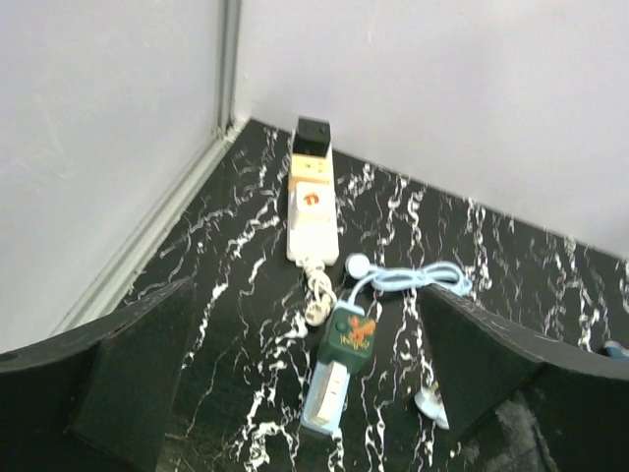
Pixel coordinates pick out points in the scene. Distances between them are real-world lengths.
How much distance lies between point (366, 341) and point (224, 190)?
367mm

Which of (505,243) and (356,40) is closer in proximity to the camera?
(356,40)

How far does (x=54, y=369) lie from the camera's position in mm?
66

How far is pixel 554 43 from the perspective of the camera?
0.562m

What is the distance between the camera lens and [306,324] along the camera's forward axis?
1.799ft

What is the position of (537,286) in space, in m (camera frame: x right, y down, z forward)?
(0.408, 0.087, 0.701)

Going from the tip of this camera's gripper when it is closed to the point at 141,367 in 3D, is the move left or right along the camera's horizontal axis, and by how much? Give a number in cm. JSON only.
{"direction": "left", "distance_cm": 4.4}

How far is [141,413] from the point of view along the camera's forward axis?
0.329ft

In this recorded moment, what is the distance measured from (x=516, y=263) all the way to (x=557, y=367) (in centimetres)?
73.9

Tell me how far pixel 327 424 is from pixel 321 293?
0.617 feet

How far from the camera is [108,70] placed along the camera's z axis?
421 mm

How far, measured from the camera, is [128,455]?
0.094 meters

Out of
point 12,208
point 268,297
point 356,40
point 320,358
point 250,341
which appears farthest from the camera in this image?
point 356,40

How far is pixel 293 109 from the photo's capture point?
2.510 feet

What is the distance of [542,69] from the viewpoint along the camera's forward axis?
591 millimetres

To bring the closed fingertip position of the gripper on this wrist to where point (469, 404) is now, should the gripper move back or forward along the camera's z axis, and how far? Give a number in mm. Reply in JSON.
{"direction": "back", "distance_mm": 44}

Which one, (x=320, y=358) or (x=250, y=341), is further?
(x=250, y=341)

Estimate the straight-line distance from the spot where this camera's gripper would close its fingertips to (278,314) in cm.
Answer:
41.0

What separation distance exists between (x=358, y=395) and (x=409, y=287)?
20.4 centimetres

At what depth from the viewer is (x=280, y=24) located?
2.122 feet

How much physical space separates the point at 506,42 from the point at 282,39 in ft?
1.192

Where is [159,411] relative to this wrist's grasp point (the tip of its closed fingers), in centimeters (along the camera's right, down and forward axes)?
(-4.4, 3.2, -3.7)

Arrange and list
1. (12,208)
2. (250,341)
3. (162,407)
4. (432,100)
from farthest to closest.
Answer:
(432,100)
(250,341)
(12,208)
(162,407)

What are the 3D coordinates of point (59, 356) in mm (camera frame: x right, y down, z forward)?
(-49, 22, 73)

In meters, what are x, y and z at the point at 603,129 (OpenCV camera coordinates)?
(0.482, -0.184, 0.634)

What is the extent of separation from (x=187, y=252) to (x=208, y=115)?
30.9cm
